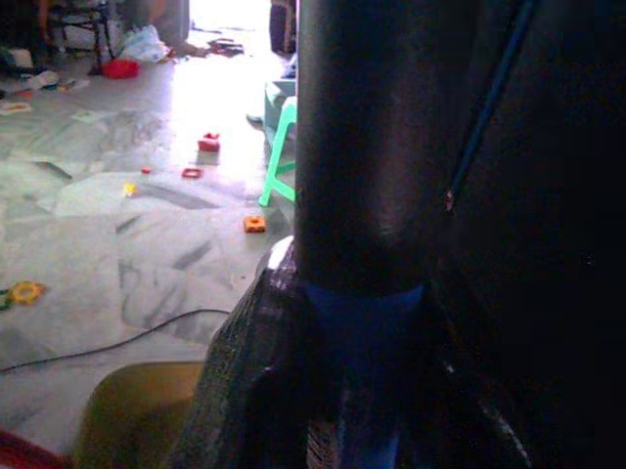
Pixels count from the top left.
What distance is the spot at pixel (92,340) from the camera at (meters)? 0.949
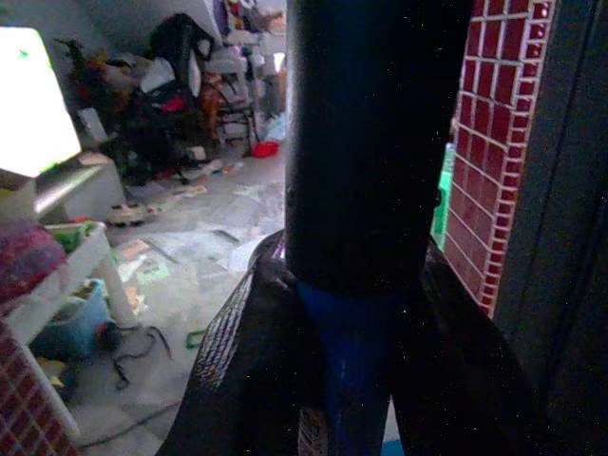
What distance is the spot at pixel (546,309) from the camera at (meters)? 0.589
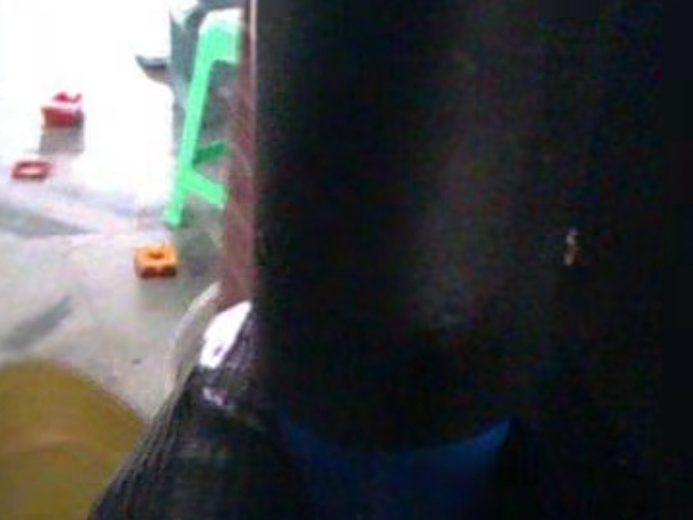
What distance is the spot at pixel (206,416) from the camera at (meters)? 0.066
